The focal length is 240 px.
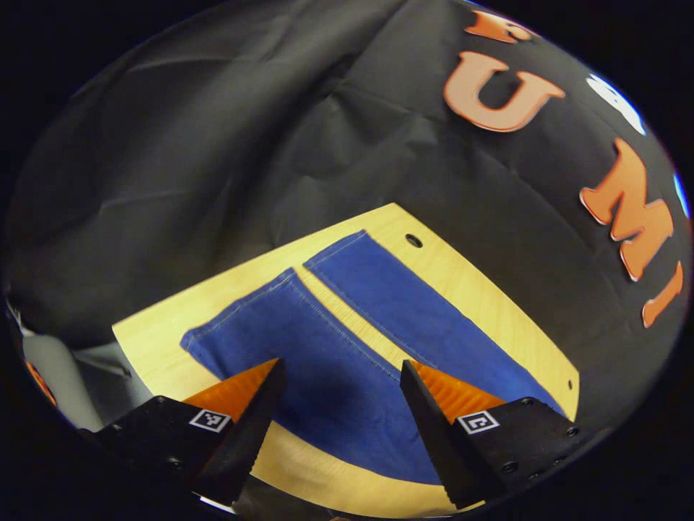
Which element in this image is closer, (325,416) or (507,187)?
(325,416)

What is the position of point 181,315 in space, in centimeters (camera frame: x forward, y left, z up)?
(22.0, 19.9, -7.3)

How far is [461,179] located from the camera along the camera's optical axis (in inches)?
23.51

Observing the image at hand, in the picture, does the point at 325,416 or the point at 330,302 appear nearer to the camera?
the point at 325,416

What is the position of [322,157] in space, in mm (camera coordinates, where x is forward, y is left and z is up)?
(736, 87, 411)

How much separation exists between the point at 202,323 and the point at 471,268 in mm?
740

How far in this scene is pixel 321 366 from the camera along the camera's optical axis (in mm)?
250

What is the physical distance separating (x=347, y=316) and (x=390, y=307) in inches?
3.57

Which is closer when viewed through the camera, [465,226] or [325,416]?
[325,416]

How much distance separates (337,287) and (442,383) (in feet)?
0.898

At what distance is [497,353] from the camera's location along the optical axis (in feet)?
1.288

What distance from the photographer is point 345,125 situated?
65.6 cm

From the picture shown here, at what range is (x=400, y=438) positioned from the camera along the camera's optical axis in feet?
0.650

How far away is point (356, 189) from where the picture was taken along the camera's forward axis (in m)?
0.807

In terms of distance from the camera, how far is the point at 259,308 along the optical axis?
0.905 ft

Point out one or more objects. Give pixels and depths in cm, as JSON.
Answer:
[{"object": "tabletop", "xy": [462, 275], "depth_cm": 61.5}]

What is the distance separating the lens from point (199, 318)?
0.751 ft

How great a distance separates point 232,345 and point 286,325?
0.076 m
